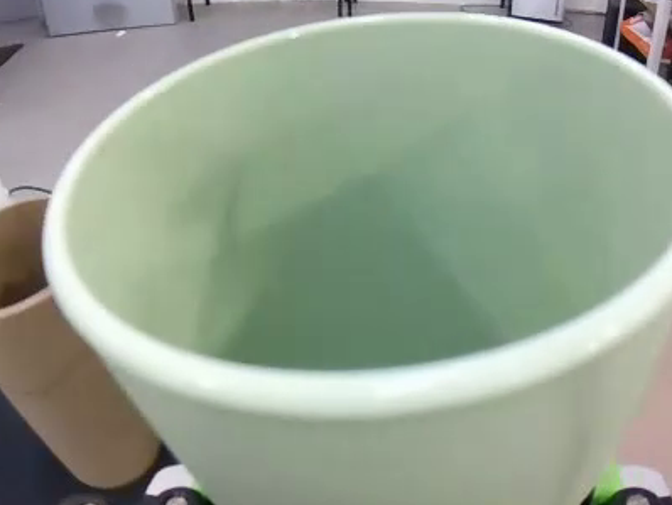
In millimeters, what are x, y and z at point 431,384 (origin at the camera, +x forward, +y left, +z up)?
(50, -8, -11)

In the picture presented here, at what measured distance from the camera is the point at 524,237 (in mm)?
108

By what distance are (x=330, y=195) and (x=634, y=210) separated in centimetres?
5.6

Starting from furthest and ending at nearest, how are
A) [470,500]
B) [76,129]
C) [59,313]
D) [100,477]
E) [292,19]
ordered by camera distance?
[292,19] → [76,129] → [100,477] → [59,313] → [470,500]

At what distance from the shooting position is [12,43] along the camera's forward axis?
3.915m

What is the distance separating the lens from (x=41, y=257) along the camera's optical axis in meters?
0.292

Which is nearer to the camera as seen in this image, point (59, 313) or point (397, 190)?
point (397, 190)

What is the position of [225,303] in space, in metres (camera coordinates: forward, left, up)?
(0.111, 0.021, -0.009)

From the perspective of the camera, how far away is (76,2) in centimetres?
367.4

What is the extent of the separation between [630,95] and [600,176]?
0.015m

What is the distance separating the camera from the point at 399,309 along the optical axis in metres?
0.130

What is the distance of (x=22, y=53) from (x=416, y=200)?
442.4cm

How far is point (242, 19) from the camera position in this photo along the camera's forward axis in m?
3.709

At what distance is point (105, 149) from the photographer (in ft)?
0.270

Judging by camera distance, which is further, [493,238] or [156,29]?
[156,29]

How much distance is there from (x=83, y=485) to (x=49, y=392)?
0.108m

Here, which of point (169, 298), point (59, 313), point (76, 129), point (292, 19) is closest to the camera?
point (169, 298)

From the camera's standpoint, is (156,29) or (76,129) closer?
(76,129)

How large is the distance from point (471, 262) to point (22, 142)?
117.80 inches

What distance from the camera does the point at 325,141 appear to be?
0.357ft

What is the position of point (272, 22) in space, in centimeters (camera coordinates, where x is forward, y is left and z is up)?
(362.2, 41.4, 144.5)

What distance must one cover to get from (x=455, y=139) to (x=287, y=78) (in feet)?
0.104

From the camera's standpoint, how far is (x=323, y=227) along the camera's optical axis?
11.7 cm
